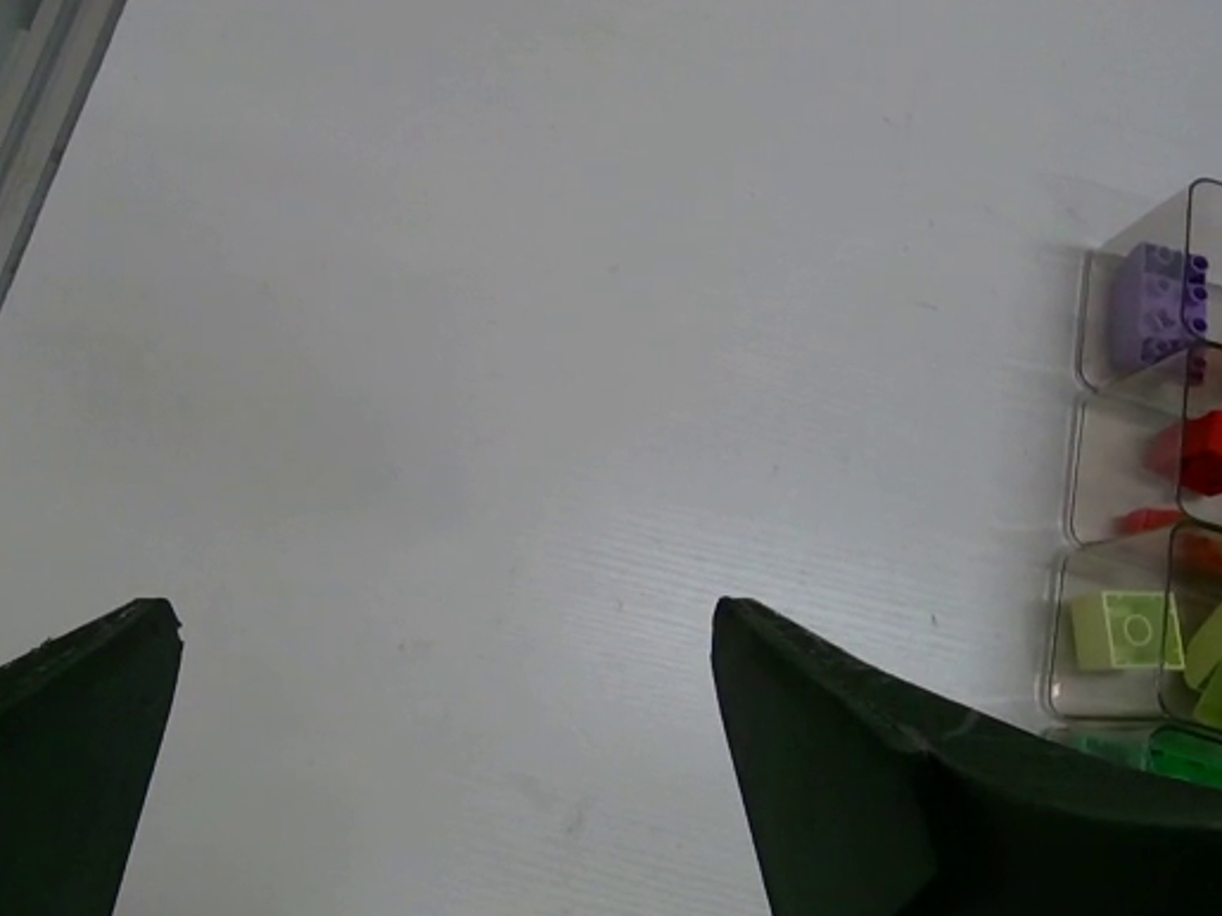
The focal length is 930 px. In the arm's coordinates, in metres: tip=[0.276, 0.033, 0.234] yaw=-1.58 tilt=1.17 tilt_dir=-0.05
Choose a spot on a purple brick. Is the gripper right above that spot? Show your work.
Purple brick: pixel (1156, 312)
Spot straight below the gripper: (402, 714)
Gap right in the image: about 0.342 m
Gap up in the image: about 0.178 m
Image right, in the arm's axes = (cos(yaw), sin(yaw)) = (cos(-1.58), sin(-1.58)) = (-0.009, -1.000)
Image up, in the arm's axes = (-sin(yaw), cos(yaw)) = (1.000, -0.009)
Move = gap right * image right + gap up * image up = 0.342 * (-0.009, -1.000) + 0.178 * (1.000, -0.009) = (0.175, -0.344) m
Goal = tip + move = (0.276, 0.033) + (0.175, -0.344) = (0.451, -0.311) m
Length of the move = sqrt(0.175^2 + (-0.344)^2) = 0.386 m
Lined up (within 0.02 m)? 0.386 >= 0.02, so no
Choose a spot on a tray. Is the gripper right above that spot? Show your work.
Tray: pixel (1083, 316)
Spot straight below the gripper: (402, 714)
Gap right in the image: about 0.321 m
Gap up in the image: about 0.185 m
Image right, in the arm's axes = (cos(yaw), sin(yaw)) = (cos(-1.58), sin(-1.58)) = (-0.009, -1.000)
Image up, in the arm's axes = (-sin(yaw), cos(yaw)) = (1.000, -0.009)
Move = gap right * image right + gap up * image up = 0.321 * (-0.009, -1.000) + 0.185 * (1.000, -0.009) = (0.182, -0.323) m
Goal = tip + move = (0.276, 0.033) + (0.182, -0.323) = (0.458, -0.290) m
Length of the move = sqrt(0.182^2 + (-0.323)^2) = 0.371 m
Lined up (within 0.02 m)? 0.371 >= 0.02, so no
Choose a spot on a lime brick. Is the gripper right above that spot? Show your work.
Lime brick: pixel (1130, 632)
Spot straight below the gripper: (402, 714)
Gap right in the image: about 0.301 m
Gap up in the image: about 0.031 m
Image right, in the arm's axes = (cos(yaw), sin(yaw)) = (cos(-1.58), sin(-1.58)) = (-0.009, -1.000)
Image up, in the arm's axes = (-sin(yaw), cos(yaw)) = (1.000, -0.009)
Move = gap right * image right + gap up * image up = 0.301 * (-0.009, -1.000) + 0.031 * (1.000, -0.009) = (0.028, -0.301) m
Goal = tip + move = (0.276, 0.033) + (0.028, -0.301) = (0.304, -0.268) m
Length of the move = sqrt(0.028^2 + (-0.301)^2) = 0.302 m
Lined up (within 0.02 m)? 0.302 >= 0.02, so no
